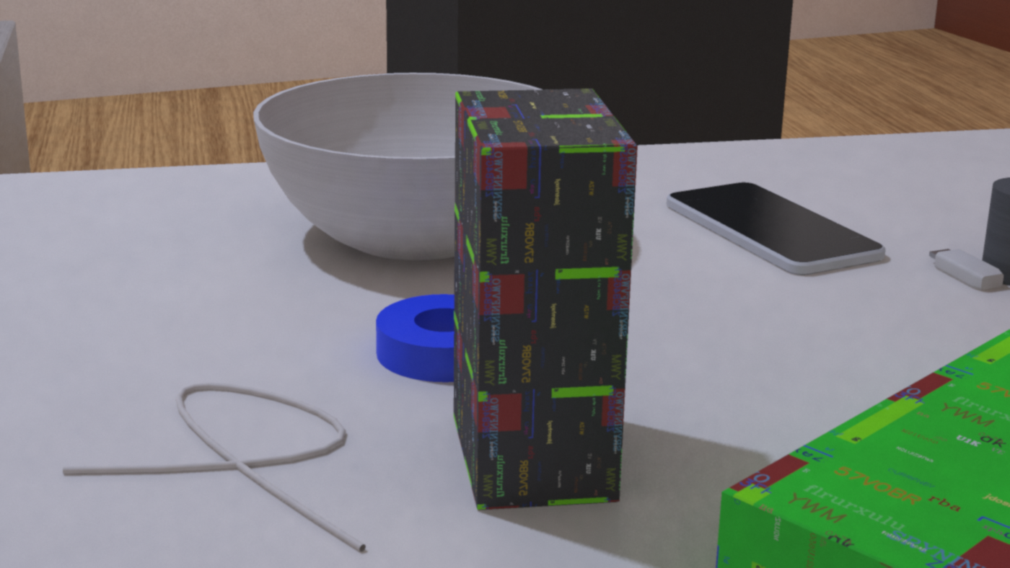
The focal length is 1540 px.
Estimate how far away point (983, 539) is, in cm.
53.3
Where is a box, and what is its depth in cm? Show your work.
Location: (541, 295)
Opposite edges: (544, 506), (546, 89)
Span in pixels = sqrt((546 - 544)**2 + (506 - 89)**2) = 417 px
Physical span ~ 18.0 cm
Distance from the camera = focal length * physical span / span in pixels = 1540 * 18.0 / 417 = 66.5 cm
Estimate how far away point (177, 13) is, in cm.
398.8
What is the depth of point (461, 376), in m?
0.694
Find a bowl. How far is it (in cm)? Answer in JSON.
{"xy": [369, 186], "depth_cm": 86.2}
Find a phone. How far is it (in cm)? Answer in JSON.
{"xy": [775, 228], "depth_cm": 97.2}
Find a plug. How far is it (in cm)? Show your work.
Location: (967, 269)
Opposite edges: (933, 250), (1000, 286)
Span in pixels = sqrt((1000 - 933)**2 + (286 - 250)**2) = 76 px
Physical span ~ 4.7 cm
Distance from the camera = focal length * physical span / span in pixels = 1540 * 4.7 / 76 = 95.2 cm
